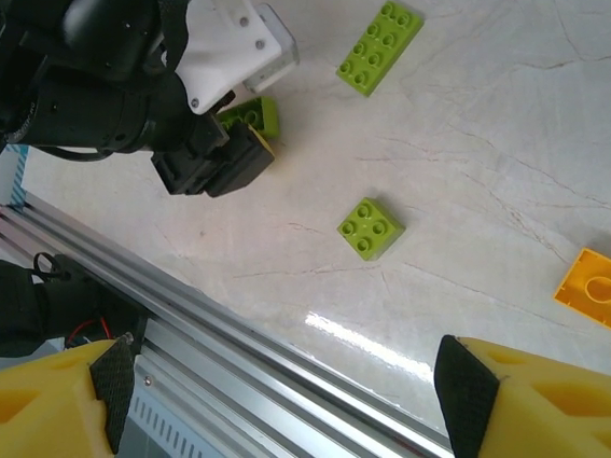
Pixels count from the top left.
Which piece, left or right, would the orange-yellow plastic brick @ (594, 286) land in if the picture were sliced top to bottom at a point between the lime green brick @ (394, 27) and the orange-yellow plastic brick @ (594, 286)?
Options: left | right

right

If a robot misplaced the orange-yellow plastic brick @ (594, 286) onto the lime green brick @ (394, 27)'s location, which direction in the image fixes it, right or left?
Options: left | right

right

